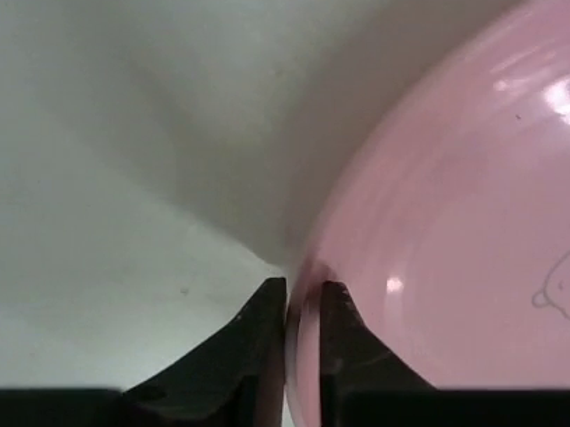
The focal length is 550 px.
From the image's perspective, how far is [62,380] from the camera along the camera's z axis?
17.8 cm

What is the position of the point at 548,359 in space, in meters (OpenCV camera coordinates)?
(0.087, 0.048, 0.172)

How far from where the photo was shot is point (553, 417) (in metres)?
0.031

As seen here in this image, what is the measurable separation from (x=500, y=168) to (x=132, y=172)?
3.70 inches

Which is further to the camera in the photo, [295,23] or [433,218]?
[433,218]

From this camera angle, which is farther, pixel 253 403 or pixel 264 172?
pixel 264 172

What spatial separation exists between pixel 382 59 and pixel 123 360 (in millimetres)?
120

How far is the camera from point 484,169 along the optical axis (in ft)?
0.453

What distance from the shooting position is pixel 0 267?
15.5 cm

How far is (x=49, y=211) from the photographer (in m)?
0.146

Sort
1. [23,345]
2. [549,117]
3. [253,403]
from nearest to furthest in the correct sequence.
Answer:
1. [253,403]
2. [549,117]
3. [23,345]

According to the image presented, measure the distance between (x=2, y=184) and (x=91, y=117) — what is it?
3.1cm

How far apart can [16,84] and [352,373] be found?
0.329 feet

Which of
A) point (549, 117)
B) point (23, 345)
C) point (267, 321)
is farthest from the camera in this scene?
point (23, 345)

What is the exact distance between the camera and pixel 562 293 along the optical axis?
15.8cm

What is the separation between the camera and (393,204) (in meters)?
0.143

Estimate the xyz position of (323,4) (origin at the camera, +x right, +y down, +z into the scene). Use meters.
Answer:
(0.009, -0.046, 0.120)

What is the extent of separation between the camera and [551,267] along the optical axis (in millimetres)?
154

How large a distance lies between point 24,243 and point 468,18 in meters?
0.126

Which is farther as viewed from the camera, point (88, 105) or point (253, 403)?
point (88, 105)

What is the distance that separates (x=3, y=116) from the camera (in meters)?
0.133

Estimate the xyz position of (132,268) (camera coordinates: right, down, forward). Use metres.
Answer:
(-0.042, 0.016, 0.156)

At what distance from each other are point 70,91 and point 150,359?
8.6 cm
